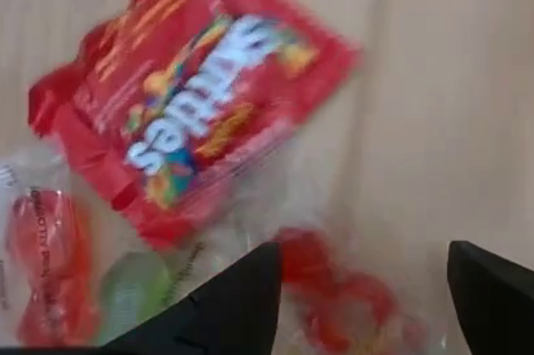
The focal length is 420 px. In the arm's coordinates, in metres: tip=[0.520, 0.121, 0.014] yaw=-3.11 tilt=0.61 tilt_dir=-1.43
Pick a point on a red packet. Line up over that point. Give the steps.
Red packet: pixel (200, 75)
Spot straight below the gripper: (367, 259)
Gap right in the image ~ -0.045 m
Gap up in the image ~ 0.050 m
Image right, in the arm's axes = (cos(yaw), sin(yaw)) = (cos(-3.11), sin(-3.11)) = (-1.000, -0.032)
Image up, in the arm's axes = (-sin(yaw), cos(yaw)) = (0.032, -1.000)
Move = gap right * image right + gap up * image up = -0.045 * (-1.000, -0.032) + 0.050 * (0.032, -1.000) = (0.047, -0.049) m
Goal = tip + move = (0.520, 0.121) + (0.047, -0.049) = (0.567, 0.072) m
Length of the move = sqrt(0.047**2 + (-0.049)**2) = 0.068 m
Lined up before moving (within 0.02 m)? 0.068 >= 0.02, so no
